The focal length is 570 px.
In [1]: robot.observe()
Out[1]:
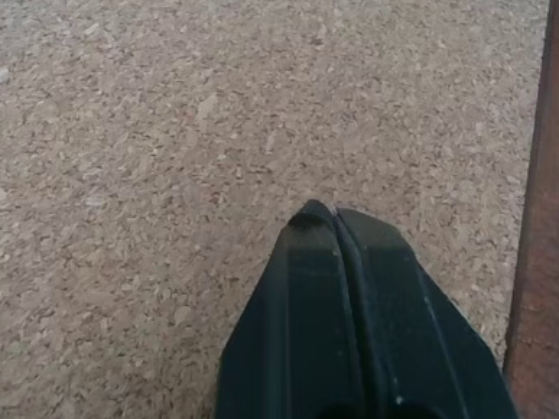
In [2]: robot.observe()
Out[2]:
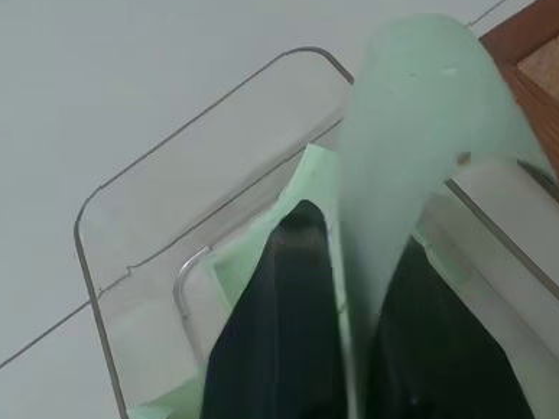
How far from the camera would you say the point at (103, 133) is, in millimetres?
296 mm, roughly.
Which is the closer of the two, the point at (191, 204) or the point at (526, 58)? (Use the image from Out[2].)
The nearer one is the point at (526, 58).
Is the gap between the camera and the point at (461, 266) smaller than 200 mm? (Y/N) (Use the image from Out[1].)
Y
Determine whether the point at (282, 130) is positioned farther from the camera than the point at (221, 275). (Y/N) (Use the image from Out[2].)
Y
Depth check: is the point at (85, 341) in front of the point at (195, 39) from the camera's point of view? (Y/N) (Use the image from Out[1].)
Y
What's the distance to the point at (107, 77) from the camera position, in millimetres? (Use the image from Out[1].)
130 mm, roughly.
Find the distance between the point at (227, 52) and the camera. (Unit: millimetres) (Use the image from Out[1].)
137 mm from the camera.
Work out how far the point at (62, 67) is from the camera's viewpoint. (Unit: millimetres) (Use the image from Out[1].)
Somewhere near 131 mm.
